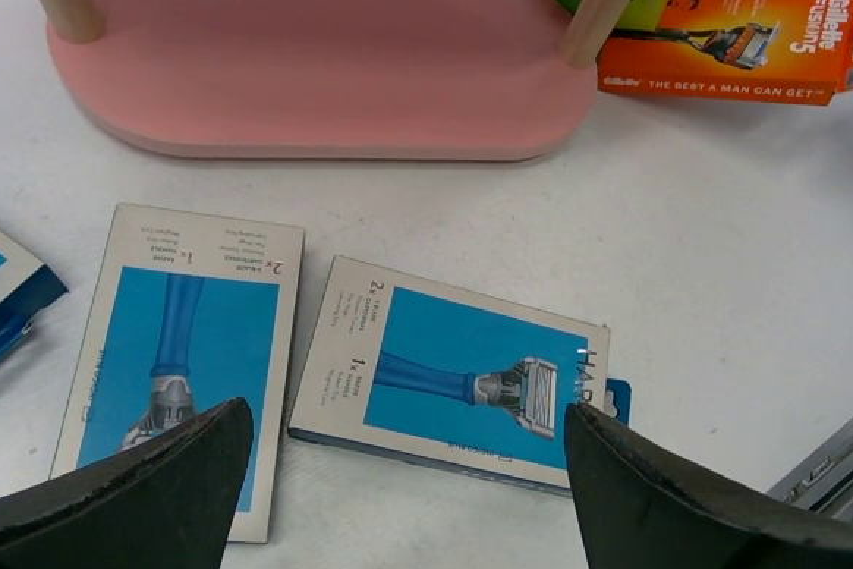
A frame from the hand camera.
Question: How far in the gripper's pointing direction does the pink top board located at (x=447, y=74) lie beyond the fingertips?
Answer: Looks like 34.7 centimeters.

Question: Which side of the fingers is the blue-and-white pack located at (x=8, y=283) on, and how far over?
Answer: 22.8 centimeters left to line up with the blue-and-white pack located at (x=8, y=283).

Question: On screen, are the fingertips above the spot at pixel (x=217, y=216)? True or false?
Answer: False.

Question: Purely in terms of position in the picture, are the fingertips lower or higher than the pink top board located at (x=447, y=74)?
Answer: The fingertips are lower in the picture.

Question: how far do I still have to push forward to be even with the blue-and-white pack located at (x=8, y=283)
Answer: Approximately 13.9 centimeters.

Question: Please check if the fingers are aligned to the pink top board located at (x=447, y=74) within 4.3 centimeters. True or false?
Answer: False

